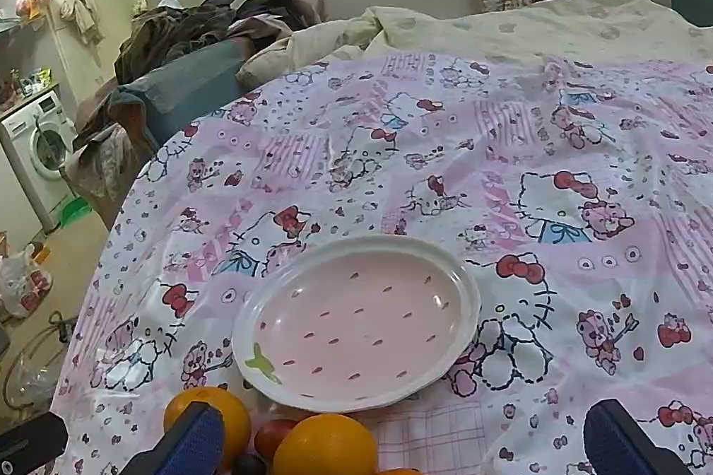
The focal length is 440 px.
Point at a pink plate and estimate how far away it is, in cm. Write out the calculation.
Position in the image: (359, 320)
Opposite edges: (233, 351), (480, 297)
Size in the image = √((480 - 233)² + (351 - 297)²) = 253 px
Real size ≈ 19.7 cm
Depth = focal length · real size / size in the image = 440 · 19.7 / 253 = 34.3 cm
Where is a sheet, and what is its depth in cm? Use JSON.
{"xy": [634, 249], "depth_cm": 34.4}
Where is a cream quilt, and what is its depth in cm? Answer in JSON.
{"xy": [563, 22], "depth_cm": 106.0}
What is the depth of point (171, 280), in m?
0.408
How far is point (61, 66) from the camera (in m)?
1.955
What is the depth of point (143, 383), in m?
0.319
